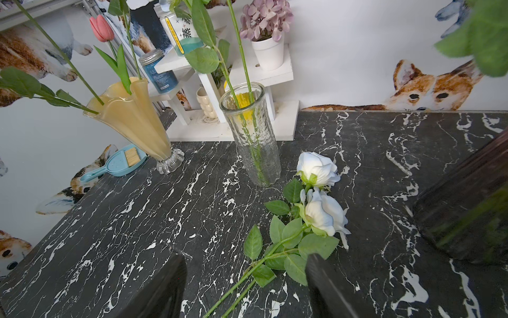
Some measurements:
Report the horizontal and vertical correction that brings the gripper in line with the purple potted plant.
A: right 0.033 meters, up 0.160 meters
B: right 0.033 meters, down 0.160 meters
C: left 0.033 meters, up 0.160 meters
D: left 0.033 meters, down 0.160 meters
A: right 0.033 meters, up 0.160 meters
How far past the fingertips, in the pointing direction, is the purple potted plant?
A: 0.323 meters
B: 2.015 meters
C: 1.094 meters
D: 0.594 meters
A: 0.323 meters
